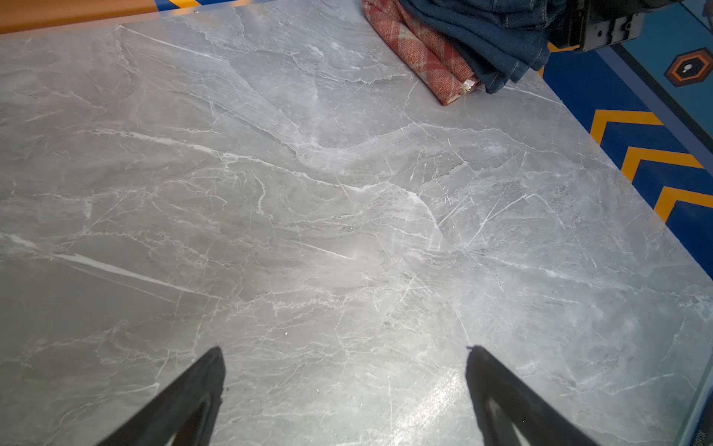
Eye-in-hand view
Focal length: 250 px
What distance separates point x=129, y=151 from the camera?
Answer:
about 24.4 cm
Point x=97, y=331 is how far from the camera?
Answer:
about 19.4 cm
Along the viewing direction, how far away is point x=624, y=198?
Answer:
about 39.6 cm
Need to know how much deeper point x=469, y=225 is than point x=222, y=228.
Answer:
about 6.8 cm
